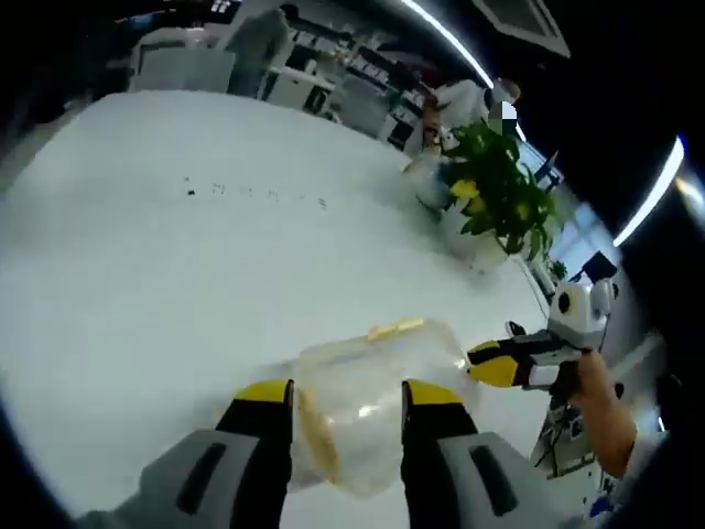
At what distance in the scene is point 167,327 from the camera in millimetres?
154

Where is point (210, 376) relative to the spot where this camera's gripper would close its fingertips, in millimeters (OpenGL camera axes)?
(-111, -35, -30)

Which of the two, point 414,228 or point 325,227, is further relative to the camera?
point 414,228

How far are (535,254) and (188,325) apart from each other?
0.628 metres

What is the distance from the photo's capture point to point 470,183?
40.9 centimetres

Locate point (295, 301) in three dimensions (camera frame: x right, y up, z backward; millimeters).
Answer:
(-57, -30, -243)

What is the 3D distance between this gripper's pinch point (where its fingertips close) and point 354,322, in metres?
0.143

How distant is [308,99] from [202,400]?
9.372ft

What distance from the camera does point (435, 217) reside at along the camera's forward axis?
2.110ft

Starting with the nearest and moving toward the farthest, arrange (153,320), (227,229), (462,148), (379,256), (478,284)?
(153,320), (227,229), (379,256), (462,148), (478,284)

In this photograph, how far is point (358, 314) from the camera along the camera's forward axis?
27.6 centimetres

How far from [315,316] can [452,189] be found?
368mm

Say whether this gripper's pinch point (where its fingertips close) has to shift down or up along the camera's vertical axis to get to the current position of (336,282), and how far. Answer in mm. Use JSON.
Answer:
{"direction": "up", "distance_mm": 38}

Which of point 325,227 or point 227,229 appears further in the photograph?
point 325,227

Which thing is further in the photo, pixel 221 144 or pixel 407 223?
pixel 407 223

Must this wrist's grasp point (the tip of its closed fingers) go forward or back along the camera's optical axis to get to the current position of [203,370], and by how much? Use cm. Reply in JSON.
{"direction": "forward", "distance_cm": 2.8}

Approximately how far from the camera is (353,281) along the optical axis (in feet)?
1.002

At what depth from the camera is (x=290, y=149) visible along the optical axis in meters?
0.459

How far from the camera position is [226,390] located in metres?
0.154

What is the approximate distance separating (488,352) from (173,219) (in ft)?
1.287

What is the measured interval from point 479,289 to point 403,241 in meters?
0.249

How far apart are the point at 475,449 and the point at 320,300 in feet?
0.741

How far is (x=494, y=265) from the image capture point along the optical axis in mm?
487

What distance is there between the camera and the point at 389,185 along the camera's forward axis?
0.607 meters

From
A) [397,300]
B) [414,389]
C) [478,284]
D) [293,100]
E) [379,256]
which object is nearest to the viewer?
[414,389]

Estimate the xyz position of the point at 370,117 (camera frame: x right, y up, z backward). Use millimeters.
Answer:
(228, 1652, -2069)

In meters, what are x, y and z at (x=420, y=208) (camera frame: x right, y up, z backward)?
(0.199, 0.180, -0.615)
